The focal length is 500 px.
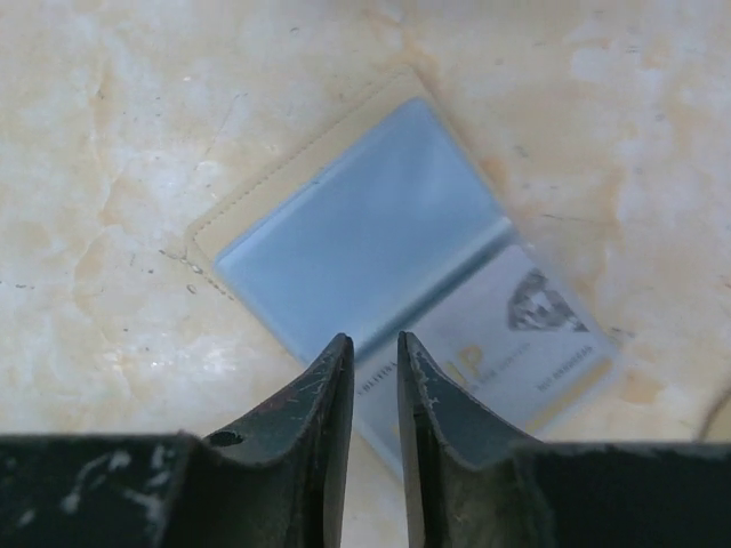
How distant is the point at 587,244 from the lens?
0.641ft

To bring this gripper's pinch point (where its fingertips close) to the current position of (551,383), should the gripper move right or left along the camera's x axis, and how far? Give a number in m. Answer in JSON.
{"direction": "right", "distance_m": 0.066}

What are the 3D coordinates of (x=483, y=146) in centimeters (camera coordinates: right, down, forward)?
(4.6, -4.9, 18.9)

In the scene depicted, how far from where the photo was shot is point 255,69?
0.597ft

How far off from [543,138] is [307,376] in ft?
0.451

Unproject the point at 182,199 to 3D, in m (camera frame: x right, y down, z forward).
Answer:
(-0.068, -0.028, 0.187)

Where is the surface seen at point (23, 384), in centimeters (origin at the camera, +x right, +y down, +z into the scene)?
(-13.1, 4.2, 19.3)

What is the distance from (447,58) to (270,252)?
0.321ft

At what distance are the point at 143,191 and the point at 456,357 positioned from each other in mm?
131

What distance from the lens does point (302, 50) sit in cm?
18.2

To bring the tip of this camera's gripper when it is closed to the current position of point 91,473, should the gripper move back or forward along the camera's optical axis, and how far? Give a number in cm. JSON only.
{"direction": "back", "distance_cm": 11.6}

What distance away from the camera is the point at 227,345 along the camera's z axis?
0.639 ft

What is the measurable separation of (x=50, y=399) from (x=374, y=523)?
5.44 inches

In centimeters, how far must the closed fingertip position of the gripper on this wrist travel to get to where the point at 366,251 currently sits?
4.3

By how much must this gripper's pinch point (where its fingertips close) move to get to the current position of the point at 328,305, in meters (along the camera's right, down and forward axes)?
(-0.017, -0.010, 0.033)

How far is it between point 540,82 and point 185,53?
0.435ft

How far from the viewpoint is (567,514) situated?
0.030 meters

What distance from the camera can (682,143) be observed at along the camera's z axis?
192 mm

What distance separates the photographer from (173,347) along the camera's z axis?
19.4cm

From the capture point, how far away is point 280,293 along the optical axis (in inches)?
7.10

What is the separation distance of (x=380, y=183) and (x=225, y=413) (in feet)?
0.358

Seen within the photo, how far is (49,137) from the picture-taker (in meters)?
0.182
